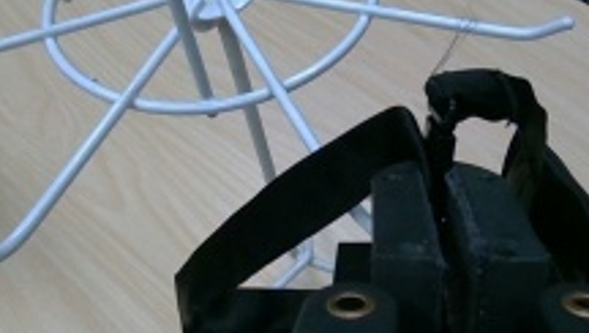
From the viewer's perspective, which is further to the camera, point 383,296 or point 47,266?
point 47,266

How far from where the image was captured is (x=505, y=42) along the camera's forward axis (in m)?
0.432

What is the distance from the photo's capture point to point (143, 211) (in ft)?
1.287

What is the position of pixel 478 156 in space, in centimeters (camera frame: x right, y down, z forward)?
(12.1, -0.6, 37.7)

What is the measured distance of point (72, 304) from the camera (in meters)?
0.363

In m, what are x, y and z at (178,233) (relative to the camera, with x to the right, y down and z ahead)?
(-0.069, 0.041, 0.379)

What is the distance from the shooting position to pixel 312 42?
46.0 cm

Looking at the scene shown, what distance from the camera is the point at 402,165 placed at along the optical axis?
0.393 ft

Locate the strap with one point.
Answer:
(274,222)

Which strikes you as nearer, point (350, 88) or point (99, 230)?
point (99, 230)

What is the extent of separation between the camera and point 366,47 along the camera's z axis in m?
0.447

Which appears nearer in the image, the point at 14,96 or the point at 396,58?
the point at 396,58

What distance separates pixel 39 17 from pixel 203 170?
22.4 cm

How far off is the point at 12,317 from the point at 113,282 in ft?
0.191

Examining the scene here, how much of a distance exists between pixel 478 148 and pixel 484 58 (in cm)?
8.3

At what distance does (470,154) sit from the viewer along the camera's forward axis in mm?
379

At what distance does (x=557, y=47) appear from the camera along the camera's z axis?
42.1 centimetres
